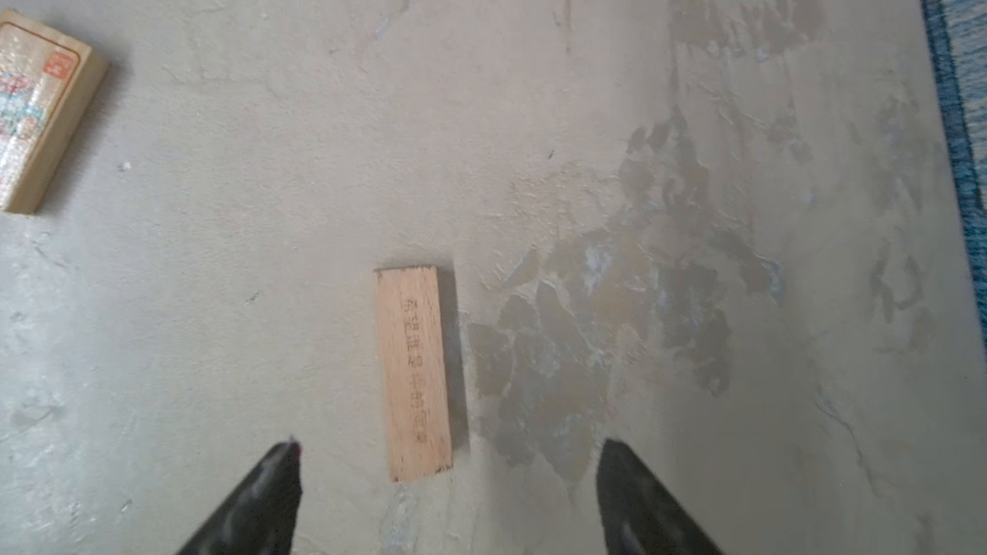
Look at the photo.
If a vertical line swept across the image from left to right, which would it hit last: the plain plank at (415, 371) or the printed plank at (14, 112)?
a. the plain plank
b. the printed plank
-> a. the plain plank
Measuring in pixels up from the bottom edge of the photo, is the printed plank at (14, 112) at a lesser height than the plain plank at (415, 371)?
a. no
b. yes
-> a. no
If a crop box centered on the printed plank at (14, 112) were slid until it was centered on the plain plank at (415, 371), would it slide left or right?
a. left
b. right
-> b. right
